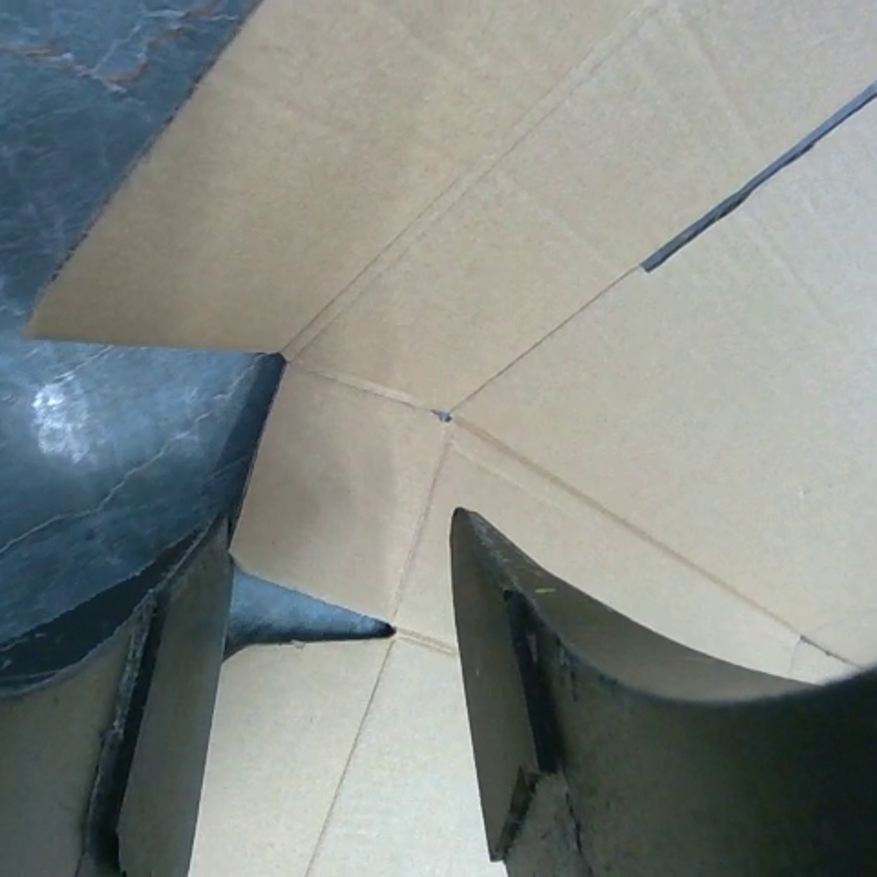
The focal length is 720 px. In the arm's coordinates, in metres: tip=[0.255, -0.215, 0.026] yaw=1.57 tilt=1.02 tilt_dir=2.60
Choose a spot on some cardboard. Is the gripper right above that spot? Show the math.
Cardboard: pixel (576, 274)
Going straight down, the gripper lands at: (295, 519)
Error right in the image ≈ 0.067 m
Error up in the image ≈ 0.058 m
Image right, in the arm's axes = (cos(yaw), sin(yaw)) = (cos(1.57), sin(1.57)) = (0.001, 1.000)
Image up, in the arm's axes = (-sin(yaw), cos(yaw)) = (-1.000, 0.001)
Move = error right × image right + error up × image up = 0.067 × (0.001, 1.000) + 0.058 × (-1.000, 0.001) = (-0.058, 0.067) m
New position = tip + move = (0.255, -0.215) + (-0.058, 0.067) = (0.197, -0.148) m
Length of the move = √((-0.058)² + 0.067²) = 0.089 m
Lined up (within 0.02 m)? 0.089 ≥ 0.02, so no
